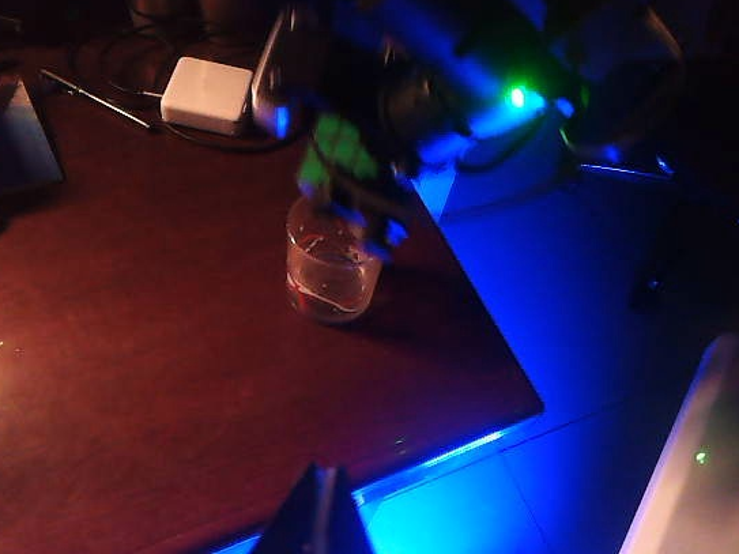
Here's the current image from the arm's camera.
**Question:** Approach-axis distance from fingertips to the cup at (332, 275), please. (in mm) Return JSON.
**Answer:** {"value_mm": 320}

